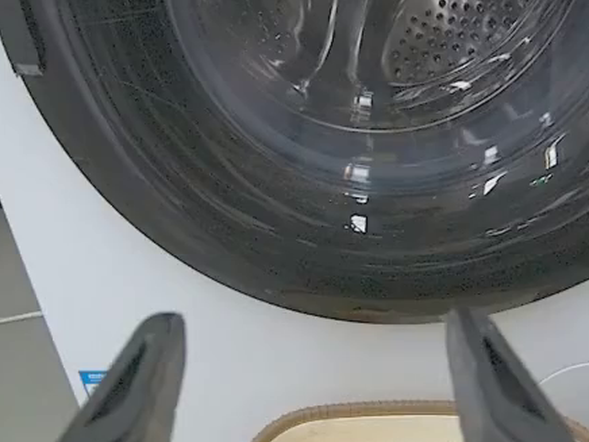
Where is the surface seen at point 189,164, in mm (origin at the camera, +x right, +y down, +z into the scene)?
(-73, -38, 467)

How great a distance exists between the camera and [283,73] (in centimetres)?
48.6

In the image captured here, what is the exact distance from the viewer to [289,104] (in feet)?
1.63

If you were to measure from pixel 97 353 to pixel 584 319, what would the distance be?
1.413ft

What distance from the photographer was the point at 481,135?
0.49 metres

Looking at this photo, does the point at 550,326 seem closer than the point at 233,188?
No

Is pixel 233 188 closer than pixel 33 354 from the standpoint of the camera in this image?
Yes

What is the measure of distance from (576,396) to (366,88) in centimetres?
35.2

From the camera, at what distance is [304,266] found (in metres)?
0.49

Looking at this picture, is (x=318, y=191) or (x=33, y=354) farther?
(x=33, y=354)

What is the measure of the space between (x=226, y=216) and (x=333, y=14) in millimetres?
159

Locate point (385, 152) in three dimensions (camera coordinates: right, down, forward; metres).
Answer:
(0.068, -0.051, 0.507)

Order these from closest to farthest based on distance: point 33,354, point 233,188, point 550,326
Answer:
point 233,188 < point 550,326 < point 33,354

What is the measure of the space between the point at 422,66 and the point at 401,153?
65 millimetres

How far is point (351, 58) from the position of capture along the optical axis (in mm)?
482

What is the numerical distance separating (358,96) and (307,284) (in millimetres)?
144

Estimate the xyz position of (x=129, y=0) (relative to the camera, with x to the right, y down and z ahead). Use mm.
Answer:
(-104, -137, 435)

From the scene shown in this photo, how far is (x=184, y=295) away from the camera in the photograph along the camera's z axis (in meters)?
0.56

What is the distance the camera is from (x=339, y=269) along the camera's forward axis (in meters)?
0.49

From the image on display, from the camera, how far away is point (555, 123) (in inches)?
18.28

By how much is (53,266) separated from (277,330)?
0.19m

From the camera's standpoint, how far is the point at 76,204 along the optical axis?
1.690 feet

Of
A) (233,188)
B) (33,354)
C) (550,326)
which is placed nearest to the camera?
(233,188)
